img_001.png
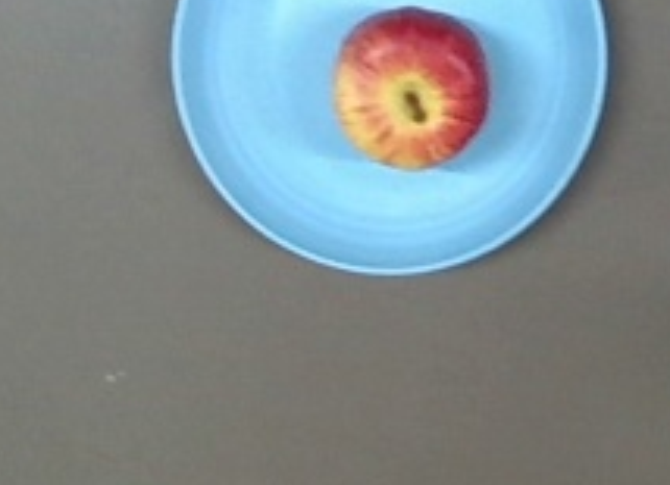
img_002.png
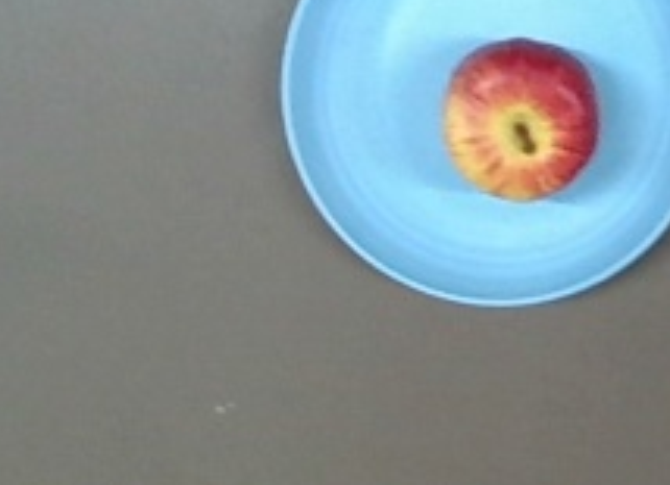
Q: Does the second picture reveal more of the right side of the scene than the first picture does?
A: no
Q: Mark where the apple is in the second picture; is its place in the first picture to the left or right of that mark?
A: left
